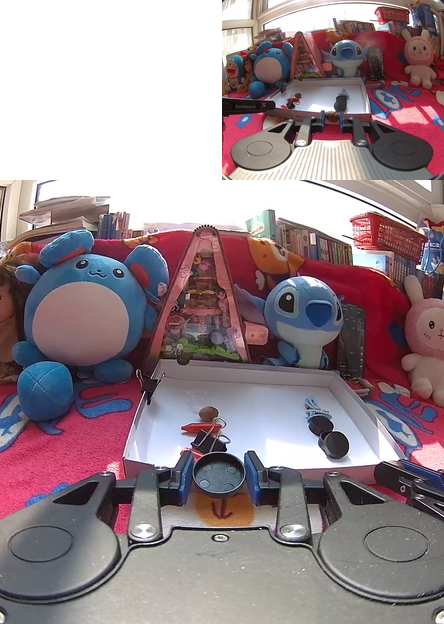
point (382, 65) or point (250, 108) in front: point (250, 108)
point (385, 63) camera distance: 44.2cm
distance from the brown nut at (332, 116) to point (298, 53): 37.1cm
the brown nut at (332, 116) observed depth: 13.0cm
distance from point (400, 120) to point (353, 108): 13.0cm
proximity winner point (298, 53) vs point (353, 108): point (353, 108)
estimated depth of point (400, 120): 20.1cm
straight-line distance point (334, 109) to point (250, 108): 19.8cm
